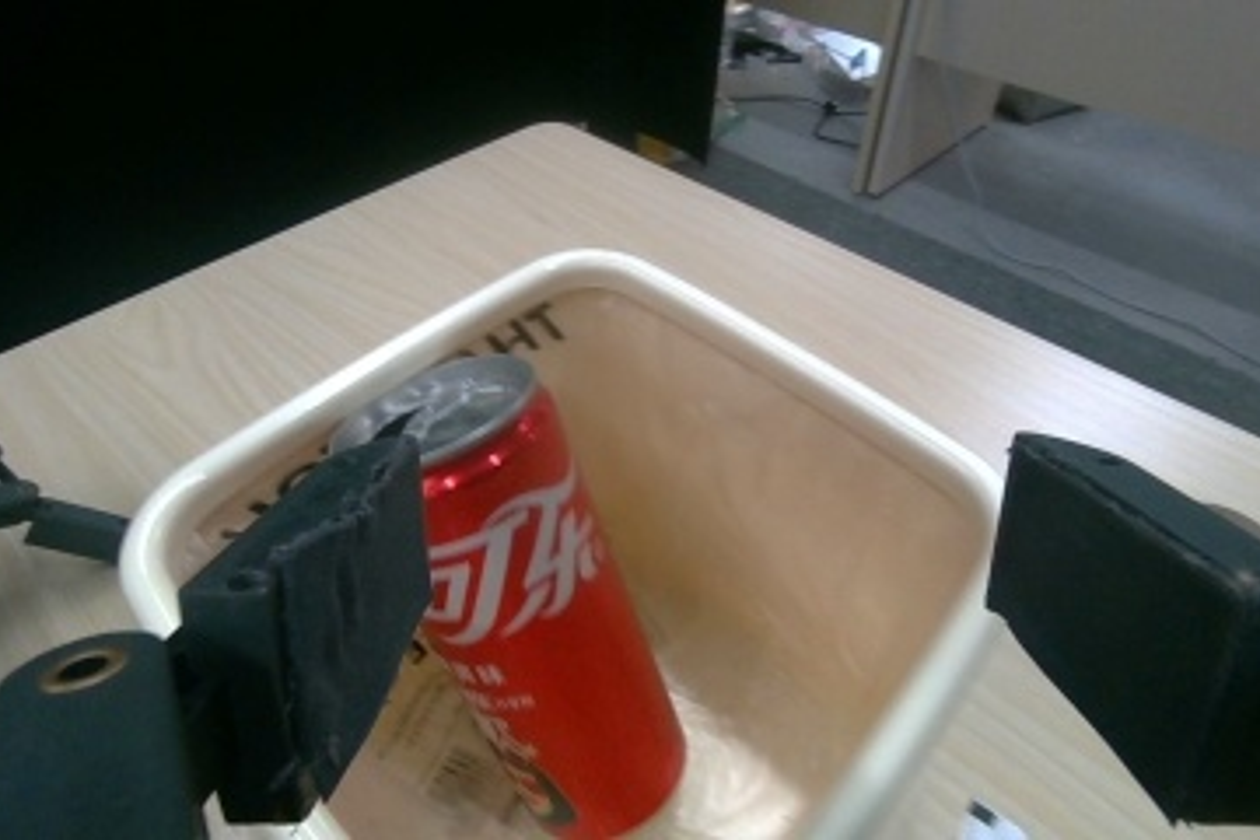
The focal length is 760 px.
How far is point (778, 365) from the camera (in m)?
0.21
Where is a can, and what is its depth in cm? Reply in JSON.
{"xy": [533, 635], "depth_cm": 19.1}
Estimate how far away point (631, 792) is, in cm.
22.3
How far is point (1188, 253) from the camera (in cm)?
158.3
